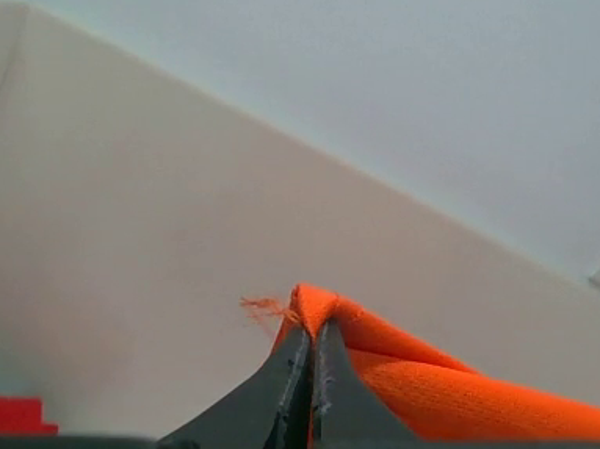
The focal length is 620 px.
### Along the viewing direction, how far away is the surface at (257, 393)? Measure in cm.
roughly 9.6 centimetres

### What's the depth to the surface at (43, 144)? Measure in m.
roughly 0.745 metres

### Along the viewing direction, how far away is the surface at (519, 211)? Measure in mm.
roughly 845 millimetres

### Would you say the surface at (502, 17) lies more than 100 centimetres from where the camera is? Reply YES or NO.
NO

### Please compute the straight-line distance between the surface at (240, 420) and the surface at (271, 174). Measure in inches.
roughly 27.1 inches

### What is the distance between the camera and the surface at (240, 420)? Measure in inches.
roughly 3.3 inches

